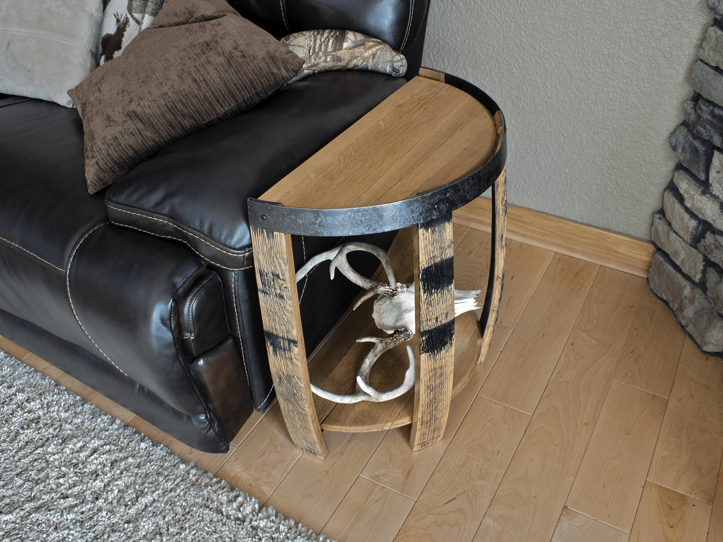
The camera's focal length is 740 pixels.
From this vantage point, how far off is the whiskey barrel end table @ x=378, y=198? 1.31 m
What's the distance from my viewpoint to the camouflage pillow @ x=343, y=52? 1.71 m
Which has the larger distance to the camera, the spot at pixel x=715, y=455 or the spot at pixel x=601, y=72? the spot at pixel x=601, y=72
How far is the deer skull @ x=383, y=316 from where the picture was taken? 1.64 m
How far is the spot at pixel x=200, y=399 from me, looking through this camera? 1.50 m
Depth of the spot at pixel x=304, y=130 from the viewer? 1.51 m
